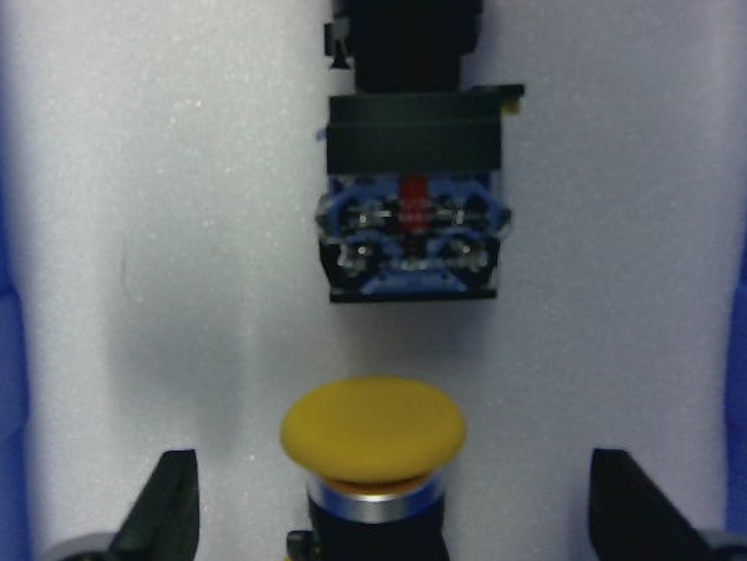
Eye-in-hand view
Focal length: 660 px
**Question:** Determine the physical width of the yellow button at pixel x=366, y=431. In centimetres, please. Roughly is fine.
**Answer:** Best guess: 4 centimetres.

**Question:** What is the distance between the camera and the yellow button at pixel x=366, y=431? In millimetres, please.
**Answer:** It's roughly 136 millimetres from the lens.

